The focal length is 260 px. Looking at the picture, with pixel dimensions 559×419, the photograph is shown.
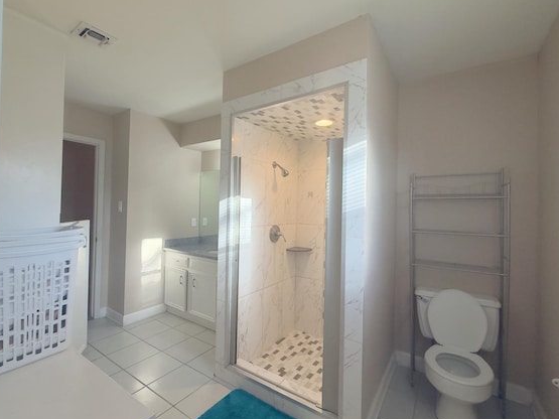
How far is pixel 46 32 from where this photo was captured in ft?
5.48

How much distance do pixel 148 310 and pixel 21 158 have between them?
7.64ft

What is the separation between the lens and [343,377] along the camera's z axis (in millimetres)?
1558

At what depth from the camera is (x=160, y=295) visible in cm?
342

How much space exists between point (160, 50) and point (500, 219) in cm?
291

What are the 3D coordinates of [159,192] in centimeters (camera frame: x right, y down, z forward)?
(-158, -22, 338)

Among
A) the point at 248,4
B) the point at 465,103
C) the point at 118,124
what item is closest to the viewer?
the point at 248,4

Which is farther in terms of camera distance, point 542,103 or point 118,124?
point 118,124

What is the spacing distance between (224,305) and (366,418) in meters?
1.22

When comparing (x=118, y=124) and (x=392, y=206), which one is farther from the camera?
(x=118, y=124)

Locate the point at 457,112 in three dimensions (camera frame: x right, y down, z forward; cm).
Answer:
(149, -82, 218)

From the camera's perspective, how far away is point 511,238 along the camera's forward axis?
6.55 ft

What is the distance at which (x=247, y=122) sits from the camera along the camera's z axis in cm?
234

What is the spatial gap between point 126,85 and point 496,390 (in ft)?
13.4

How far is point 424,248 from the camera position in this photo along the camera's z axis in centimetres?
230

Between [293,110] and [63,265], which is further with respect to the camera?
[293,110]

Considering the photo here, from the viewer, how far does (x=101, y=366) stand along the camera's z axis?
2.24m

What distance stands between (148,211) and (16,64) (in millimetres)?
1934

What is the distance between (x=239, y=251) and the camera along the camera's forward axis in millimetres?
2167

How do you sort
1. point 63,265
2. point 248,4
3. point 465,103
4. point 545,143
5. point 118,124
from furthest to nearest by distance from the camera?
point 118,124
point 465,103
point 545,143
point 248,4
point 63,265

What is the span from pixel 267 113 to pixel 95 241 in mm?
2688

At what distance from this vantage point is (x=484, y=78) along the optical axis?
2.06 meters

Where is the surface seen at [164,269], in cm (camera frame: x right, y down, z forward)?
(-154, 80, 345)
